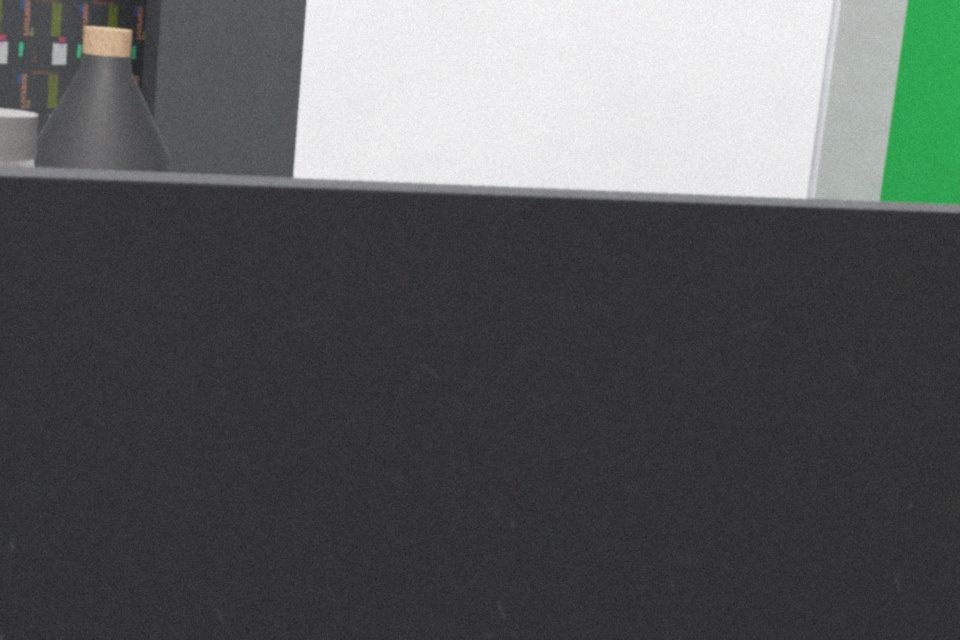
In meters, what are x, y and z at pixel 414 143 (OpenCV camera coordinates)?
(-0.030, -0.081, 0.827)

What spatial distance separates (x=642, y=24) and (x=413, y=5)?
10.5 centimetres

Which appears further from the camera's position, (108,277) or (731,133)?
(731,133)

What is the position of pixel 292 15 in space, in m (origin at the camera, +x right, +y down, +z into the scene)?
(-0.448, -0.727, 4.281)

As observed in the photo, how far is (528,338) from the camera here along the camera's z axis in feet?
1.796

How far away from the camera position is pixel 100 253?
0.488 m

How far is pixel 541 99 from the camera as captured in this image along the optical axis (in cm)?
81.2

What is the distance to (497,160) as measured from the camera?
82.1cm

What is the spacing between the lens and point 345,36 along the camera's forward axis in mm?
825

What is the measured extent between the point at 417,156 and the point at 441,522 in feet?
1.023

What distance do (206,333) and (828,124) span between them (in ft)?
11.586

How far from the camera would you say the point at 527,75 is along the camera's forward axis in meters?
0.812

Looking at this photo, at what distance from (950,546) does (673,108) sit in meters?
0.255

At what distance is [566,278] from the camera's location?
21.58 inches

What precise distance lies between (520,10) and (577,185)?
83mm

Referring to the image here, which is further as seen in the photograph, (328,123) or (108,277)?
(328,123)

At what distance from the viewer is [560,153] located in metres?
0.815

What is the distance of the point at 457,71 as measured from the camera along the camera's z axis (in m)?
0.818

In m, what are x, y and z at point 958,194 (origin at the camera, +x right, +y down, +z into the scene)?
(0.628, -0.165, 2.355)
